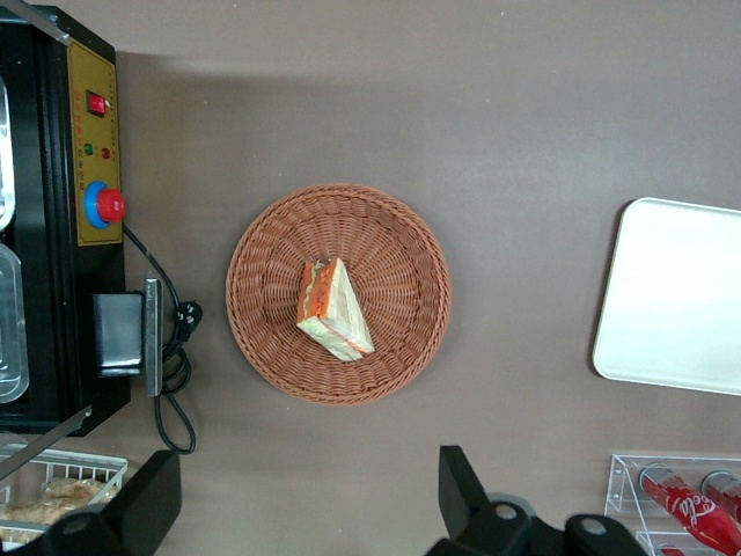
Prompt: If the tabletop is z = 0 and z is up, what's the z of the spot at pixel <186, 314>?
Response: around 1.1 in

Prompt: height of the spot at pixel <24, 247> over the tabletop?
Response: around 5.0 in

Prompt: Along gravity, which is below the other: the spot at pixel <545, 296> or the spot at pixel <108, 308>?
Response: the spot at pixel <545, 296>

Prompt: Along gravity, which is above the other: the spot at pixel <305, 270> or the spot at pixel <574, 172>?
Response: the spot at pixel <305, 270>

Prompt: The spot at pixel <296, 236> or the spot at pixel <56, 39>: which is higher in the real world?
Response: the spot at pixel <56, 39>

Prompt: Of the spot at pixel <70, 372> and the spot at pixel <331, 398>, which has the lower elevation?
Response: the spot at pixel <331, 398>

